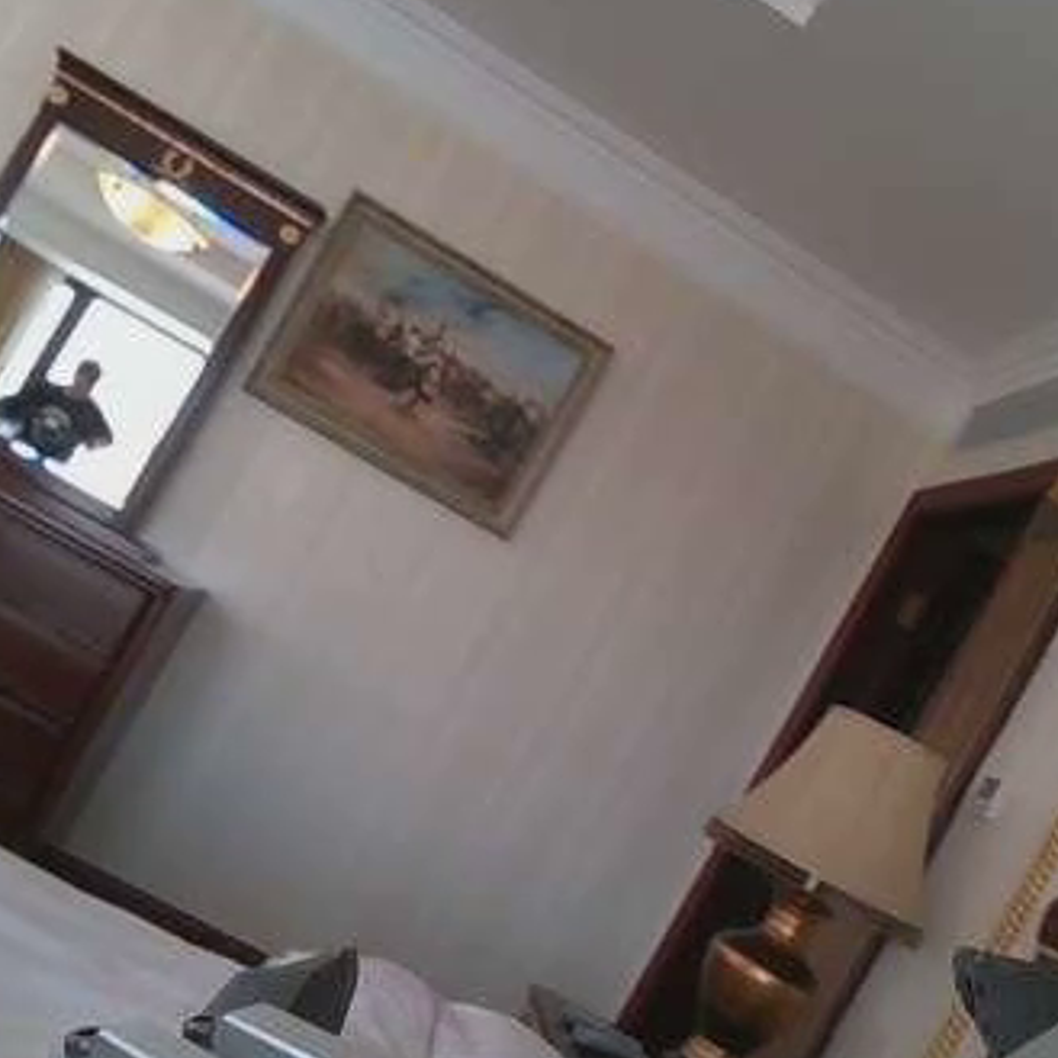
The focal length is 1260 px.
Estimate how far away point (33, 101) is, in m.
3.160
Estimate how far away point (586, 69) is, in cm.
313.2
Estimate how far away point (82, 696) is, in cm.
281.6
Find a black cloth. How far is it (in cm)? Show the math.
Location: (53, 419)
Opposite edges: (4, 436), (94, 403)
Apparent size = √((94 − 4)² + (436 − 403)²) = 96 px
Real size ≈ 23.9 cm
Distance from the camera = focal length × real size ÷ apparent size = 1260 × 23.9 ÷ 96 = 313.7 cm
